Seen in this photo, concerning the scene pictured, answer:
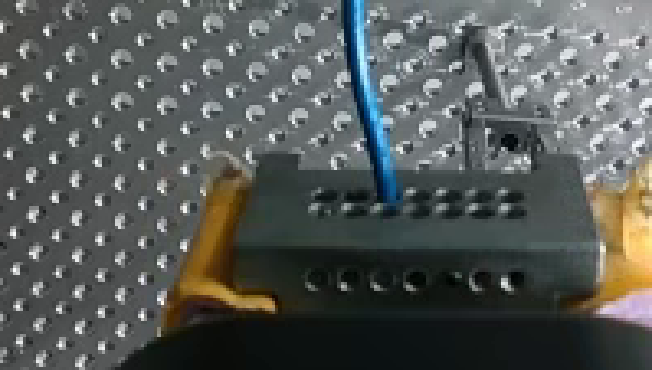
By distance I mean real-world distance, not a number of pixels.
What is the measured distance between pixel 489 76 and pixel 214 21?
0.435ft

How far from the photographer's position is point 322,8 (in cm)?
46.3

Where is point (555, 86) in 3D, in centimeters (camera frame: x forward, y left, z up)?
(46.6, -11.0, 4.7)

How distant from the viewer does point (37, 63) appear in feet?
1.593

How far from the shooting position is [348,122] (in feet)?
1.594

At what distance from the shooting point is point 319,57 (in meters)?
0.473

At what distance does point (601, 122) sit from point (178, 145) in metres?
0.208

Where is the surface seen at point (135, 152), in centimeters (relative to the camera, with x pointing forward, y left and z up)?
(50.0, 9.4, 1.6)

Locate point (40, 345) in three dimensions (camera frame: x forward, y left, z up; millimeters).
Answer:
(550, 152, -86)

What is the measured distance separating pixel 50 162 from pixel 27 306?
0.087 metres

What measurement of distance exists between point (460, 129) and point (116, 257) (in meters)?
0.191

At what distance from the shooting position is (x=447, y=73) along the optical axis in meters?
0.469

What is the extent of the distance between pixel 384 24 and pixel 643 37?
122 mm

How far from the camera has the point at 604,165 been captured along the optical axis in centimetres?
48.0

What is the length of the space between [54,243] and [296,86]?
0.506 feet

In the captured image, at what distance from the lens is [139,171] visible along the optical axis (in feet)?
1.655

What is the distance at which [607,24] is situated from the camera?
1.482 ft

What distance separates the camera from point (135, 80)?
48.5cm
